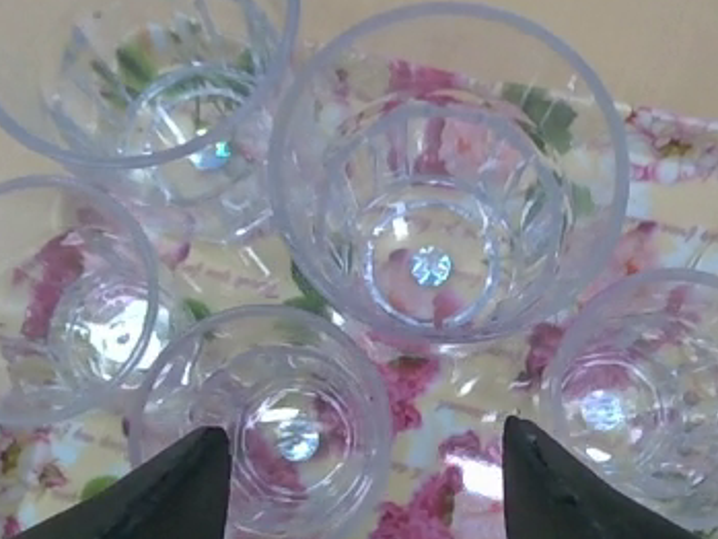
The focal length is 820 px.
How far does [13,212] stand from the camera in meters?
0.273

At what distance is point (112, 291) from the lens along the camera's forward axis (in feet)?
0.910

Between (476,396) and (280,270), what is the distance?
78 mm

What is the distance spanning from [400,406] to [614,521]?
174mm

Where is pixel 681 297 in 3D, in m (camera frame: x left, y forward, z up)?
(-0.109, 0.269, -0.009)

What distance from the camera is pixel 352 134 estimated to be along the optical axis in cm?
28.7

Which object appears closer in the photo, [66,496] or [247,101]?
[66,496]

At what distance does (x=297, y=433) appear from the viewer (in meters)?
0.264

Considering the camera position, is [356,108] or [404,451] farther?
[356,108]

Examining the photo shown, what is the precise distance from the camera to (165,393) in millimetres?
269

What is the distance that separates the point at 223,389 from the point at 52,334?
0.060m

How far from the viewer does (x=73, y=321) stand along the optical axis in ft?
0.900

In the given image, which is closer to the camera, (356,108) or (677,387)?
(677,387)

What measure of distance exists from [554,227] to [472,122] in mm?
48

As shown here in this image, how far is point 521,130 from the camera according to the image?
280 mm

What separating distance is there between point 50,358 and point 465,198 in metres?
0.149

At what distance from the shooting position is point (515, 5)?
0.992 feet

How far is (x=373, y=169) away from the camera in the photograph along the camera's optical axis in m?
0.284

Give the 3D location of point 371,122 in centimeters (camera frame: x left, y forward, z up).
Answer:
(-0.4, 28.7, 5.1)

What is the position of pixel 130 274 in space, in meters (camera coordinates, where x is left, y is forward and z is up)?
(0.077, 0.278, -0.002)

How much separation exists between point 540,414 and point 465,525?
0.143ft
